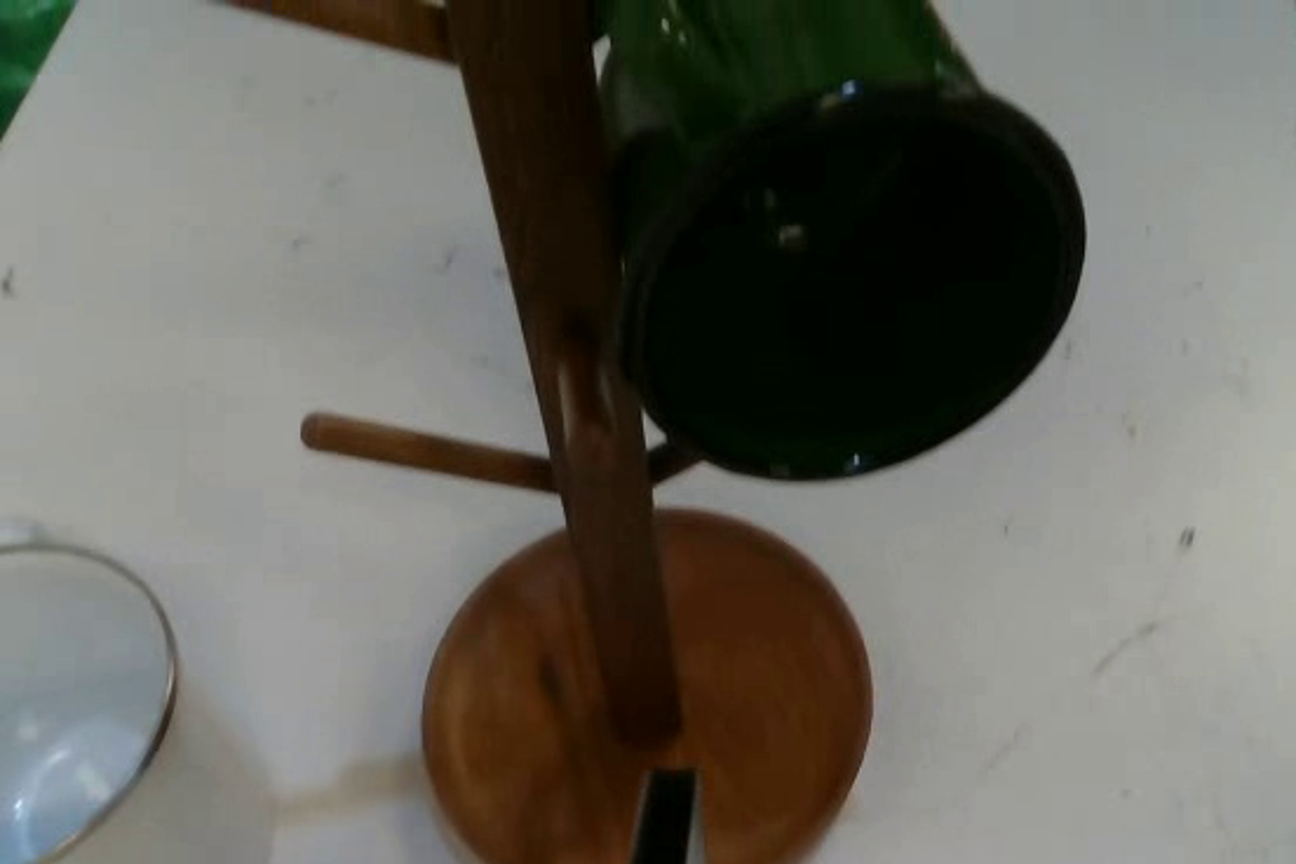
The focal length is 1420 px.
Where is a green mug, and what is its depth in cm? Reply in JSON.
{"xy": [853, 233], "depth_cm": 33.8}
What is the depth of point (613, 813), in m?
0.449
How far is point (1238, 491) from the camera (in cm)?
52.2
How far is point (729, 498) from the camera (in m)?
0.533
